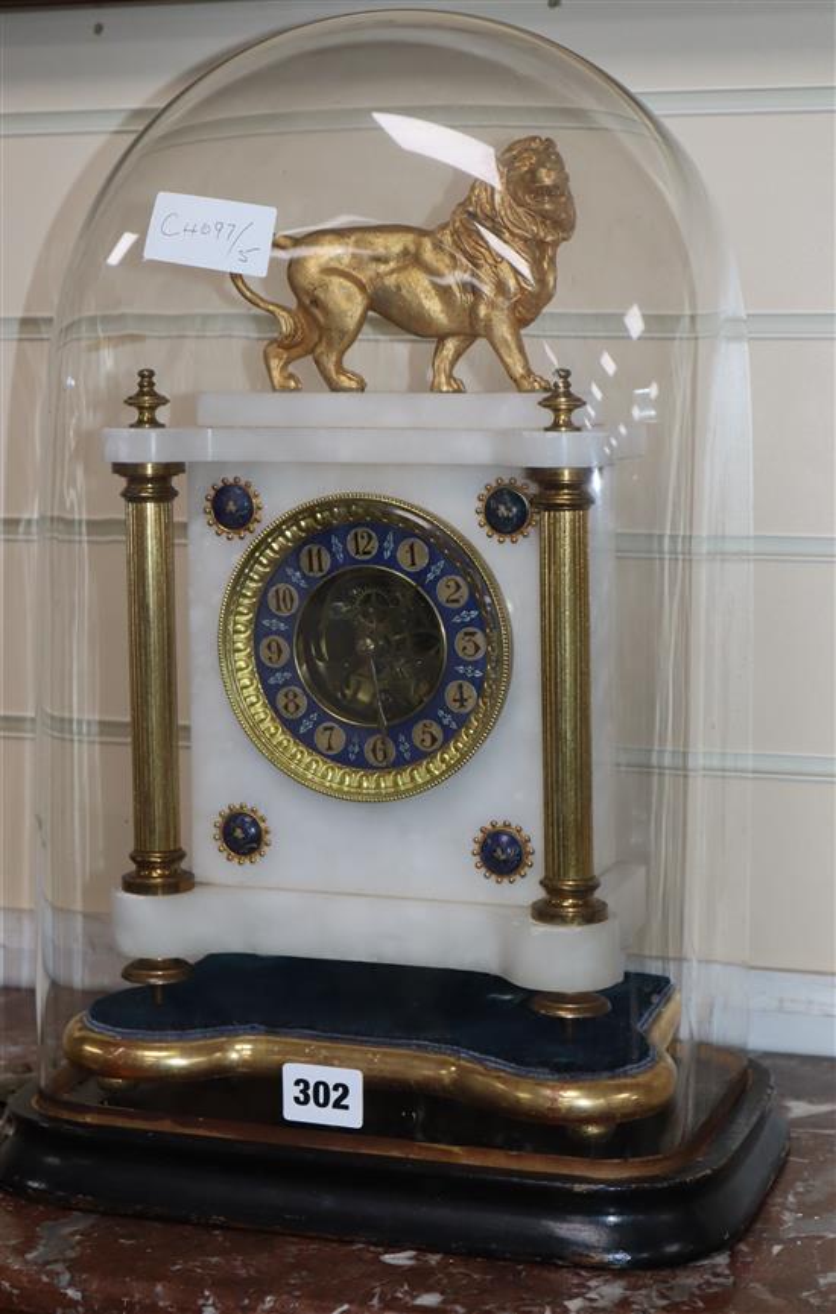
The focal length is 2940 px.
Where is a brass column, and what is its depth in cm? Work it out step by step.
Pixel: (154, 679)
Edge pixels: (145, 369), (158, 985)
Apparent span = sqrt((158 - 145)^2 + (985 - 369)^2) = 616 px
True span: about 22.8 cm
Distance = focal length * true span / apparent span = 2940 * 22.8 / 616 = 108.8 cm
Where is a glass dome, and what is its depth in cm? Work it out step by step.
Pixel: (596, 321)
Edge pixels: (341, 20), (596, 1150)
Apparent span = sqrt((596 - 341)^2 + (1150 - 20)^2) = 1158 px
True span: about 43.2 cm
Distance = focal length * true span / apparent span = 2940 * 43.2 / 1158 = 109.7 cm
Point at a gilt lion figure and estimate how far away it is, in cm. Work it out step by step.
Pixel: (429, 277)
Edge pixels: (265, 350), (572, 219)
Apparent span = sqrt((572 - 265)^2 + (350 - 219)^2) = 334 px
True span: about 12.0 cm
Distance = focal length * true span / apparent span = 2940 * 12.0 / 334 = 105.6 cm
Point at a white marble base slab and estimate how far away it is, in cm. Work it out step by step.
Pixel: (386, 933)
Edge pixels: (117, 919), (633, 933)
Apparent span = sqrt((633 - 117)^2 + (933 - 919)^2) = 516 px
True span: about 18.8 cm
Distance = focal length * true span / apparent span = 2940 * 18.8 / 516 = 107.1 cm
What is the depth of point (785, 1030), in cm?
124.7
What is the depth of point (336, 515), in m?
1.062
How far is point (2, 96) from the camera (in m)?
1.312
